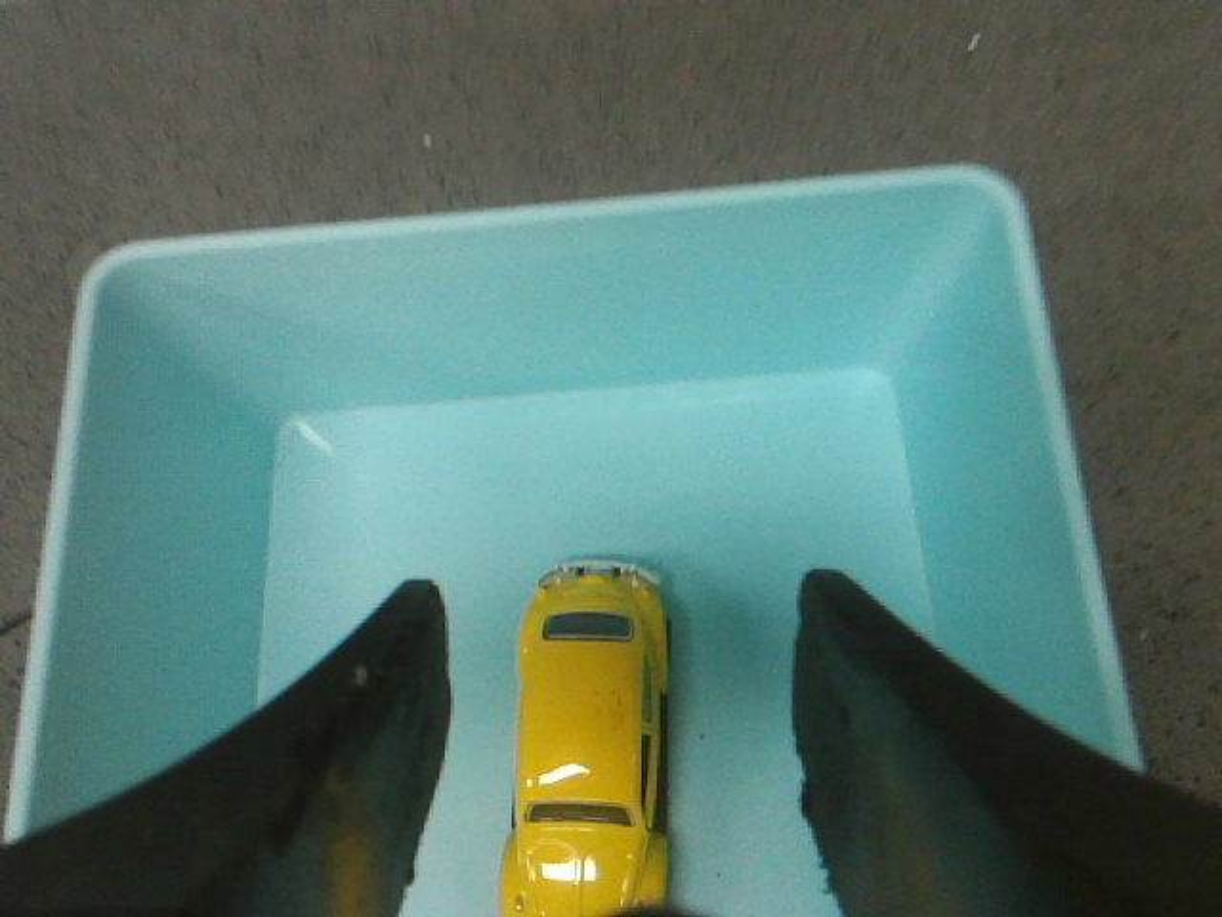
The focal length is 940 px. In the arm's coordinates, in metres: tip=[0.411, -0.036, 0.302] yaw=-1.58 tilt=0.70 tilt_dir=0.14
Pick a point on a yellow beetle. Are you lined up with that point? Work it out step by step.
Yellow beetle: pixel (587, 755)
Going straight down, the gripper lands at: (659, 719)
Error right in the image ≈ -0.019 m
Error up in the image ≈ -0.009 m
Image right, in the arm's axes = (cos(yaw), sin(yaw)) = (cos(-1.58), sin(-1.58)) = (-0.009, -1.000)
Image up, in the arm's axes = (-sin(yaw), cos(yaw)) = (1.000, -0.009)
Move = error right × image right + error up × image up = -0.019 × (-0.009, -1.000) + (-0.009) × (1.000, -0.009) = (-0.009, 0.019) m
Target = tip + move = (0.411, -0.036) + (-0.009, 0.019) = (0.402, -0.017) m
Distance to move = √((-0.009)² + 0.019²) = 0.021 m
Lined up (within 0.02 m)? 0.021 ≥ 0.02, so no
